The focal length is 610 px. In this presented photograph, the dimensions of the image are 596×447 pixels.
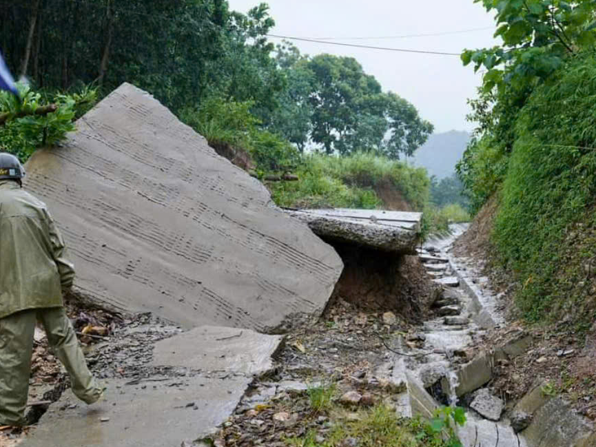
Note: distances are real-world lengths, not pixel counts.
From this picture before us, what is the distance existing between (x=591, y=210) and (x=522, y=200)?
2.06 meters

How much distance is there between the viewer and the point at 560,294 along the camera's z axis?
16.5 ft

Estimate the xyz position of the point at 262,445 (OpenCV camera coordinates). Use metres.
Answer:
(-0.17, 1.09, 3.00)

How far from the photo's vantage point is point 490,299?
7045 millimetres

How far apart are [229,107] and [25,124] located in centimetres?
1123

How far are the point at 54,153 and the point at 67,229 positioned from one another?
2.58ft

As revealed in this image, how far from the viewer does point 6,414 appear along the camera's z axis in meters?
3.47

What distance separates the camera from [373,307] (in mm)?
6454

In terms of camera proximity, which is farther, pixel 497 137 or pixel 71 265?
pixel 497 137

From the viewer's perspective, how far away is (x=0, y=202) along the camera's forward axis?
141 inches

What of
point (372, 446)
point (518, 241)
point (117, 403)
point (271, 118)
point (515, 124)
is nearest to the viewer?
point (372, 446)

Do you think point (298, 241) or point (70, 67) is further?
point (70, 67)

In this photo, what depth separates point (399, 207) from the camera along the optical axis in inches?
985

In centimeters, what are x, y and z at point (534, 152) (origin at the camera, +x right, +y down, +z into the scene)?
(281, -84, 705)

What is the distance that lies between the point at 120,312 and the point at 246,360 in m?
1.54

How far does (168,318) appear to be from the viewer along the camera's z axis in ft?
17.3

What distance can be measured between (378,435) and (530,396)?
1769 millimetres

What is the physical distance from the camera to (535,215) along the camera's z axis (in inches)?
260

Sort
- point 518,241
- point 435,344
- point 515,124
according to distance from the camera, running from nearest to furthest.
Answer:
point 435,344, point 518,241, point 515,124

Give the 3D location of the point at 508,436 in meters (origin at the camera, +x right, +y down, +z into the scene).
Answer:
(1.45, 1.47, 4.06)

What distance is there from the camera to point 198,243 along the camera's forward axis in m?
5.71

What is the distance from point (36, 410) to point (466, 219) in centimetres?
2261

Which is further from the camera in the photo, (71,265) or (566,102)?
(566,102)
